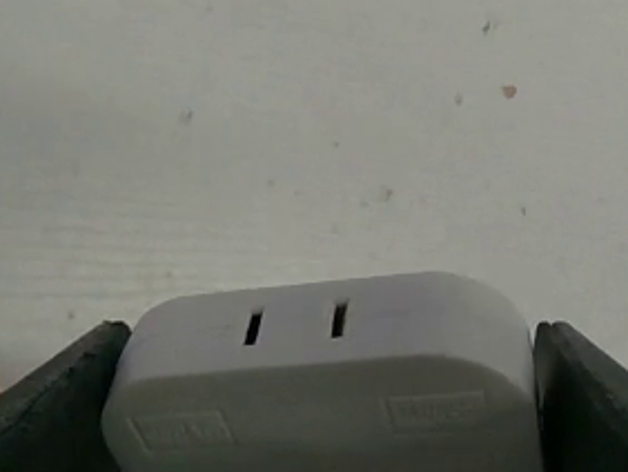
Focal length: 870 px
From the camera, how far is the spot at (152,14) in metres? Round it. ~0.28 meters
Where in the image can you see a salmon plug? not found
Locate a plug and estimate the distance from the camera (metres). (328,421), 0.12 meters
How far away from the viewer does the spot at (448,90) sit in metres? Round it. ~0.32 meters
